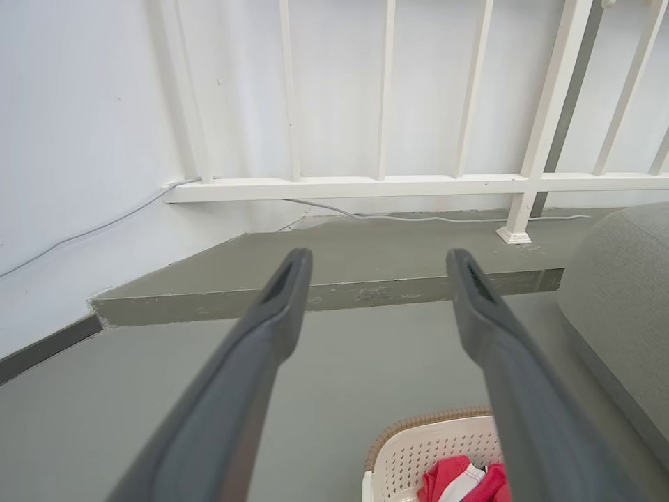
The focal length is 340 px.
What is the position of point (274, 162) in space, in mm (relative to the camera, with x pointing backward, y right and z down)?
(-941, -161, -244)

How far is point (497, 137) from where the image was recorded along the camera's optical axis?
3.236 feet

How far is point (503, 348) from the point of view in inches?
2.83

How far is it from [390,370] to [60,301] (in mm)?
636

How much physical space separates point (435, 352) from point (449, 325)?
85 mm

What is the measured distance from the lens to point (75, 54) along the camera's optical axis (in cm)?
53.8

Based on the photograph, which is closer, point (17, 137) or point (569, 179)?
point (17, 137)

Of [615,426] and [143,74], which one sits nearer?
[615,426]

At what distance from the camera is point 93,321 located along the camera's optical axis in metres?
0.734

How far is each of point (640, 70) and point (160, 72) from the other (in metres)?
1.018

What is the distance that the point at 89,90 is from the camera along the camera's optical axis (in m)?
0.572

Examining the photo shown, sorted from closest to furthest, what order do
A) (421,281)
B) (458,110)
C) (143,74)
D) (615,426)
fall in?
(615,426), (143,74), (421,281), (458,110)

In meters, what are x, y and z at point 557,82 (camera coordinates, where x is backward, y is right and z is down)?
(-0.682, 0.489, -0.371)

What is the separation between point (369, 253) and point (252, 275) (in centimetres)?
28.2

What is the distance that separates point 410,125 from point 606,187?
0.552 metres

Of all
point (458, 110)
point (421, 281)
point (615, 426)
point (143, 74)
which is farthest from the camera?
point (458, 110)

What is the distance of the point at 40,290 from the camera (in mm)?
638

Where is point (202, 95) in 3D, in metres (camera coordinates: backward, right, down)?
(-0.708, -0.270, -0.319)

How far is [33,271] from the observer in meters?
0.616

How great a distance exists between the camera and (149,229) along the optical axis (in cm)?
74.9

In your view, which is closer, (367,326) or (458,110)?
(367,326)

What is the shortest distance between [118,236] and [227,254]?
230mm

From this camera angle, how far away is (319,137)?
0.958 meters
